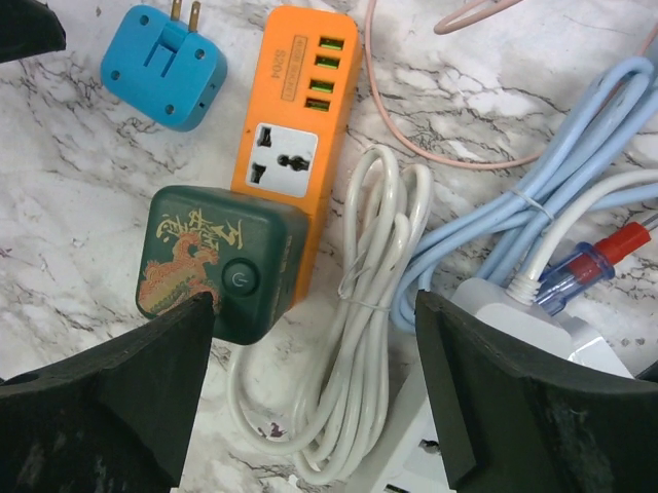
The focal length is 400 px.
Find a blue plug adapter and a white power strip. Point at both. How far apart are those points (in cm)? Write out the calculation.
Blue plug adapter: pixel (168, 71), depth ≈ 23.1 cm
White power strip: pixel (401, 464), depth ≈ 19.8 cm
Offset across the image ≈ 24.7 cm
Depth offset = 23.1 - 19.8 = 3.3 cm
Distance = √(offset across the image² + depth offset²) = √(24.7² + 3.3²) = 24.9 cm
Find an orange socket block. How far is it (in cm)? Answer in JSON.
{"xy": [309, 61], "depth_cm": 20.5}
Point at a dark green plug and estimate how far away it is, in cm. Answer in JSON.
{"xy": [227, 243], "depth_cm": 15.5}
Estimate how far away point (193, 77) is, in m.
0.229
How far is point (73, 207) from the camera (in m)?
0.263
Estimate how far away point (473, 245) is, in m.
0.231
